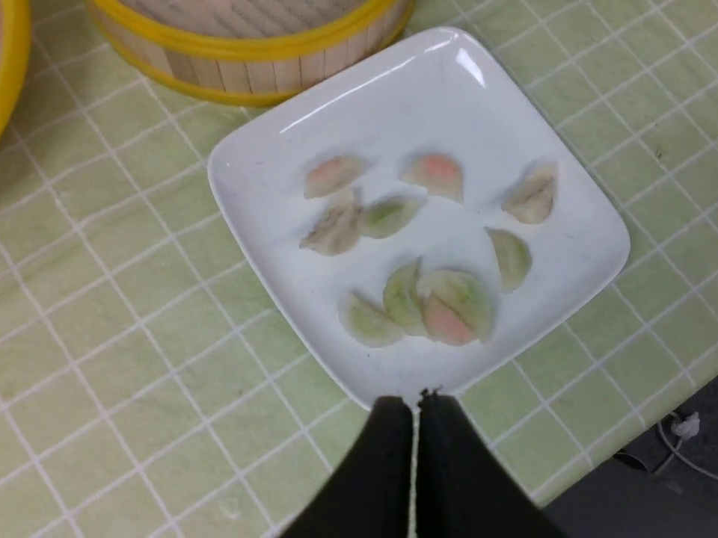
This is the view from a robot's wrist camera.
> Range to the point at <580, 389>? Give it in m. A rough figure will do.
Approximately 0.45 m.
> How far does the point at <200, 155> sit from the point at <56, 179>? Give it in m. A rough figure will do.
Approximately 0.10 m.
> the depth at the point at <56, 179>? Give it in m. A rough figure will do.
Approximately 0.48 m.
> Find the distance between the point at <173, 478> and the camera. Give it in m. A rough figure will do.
Approximately 0.43 m.
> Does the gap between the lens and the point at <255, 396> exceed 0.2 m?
Yep.
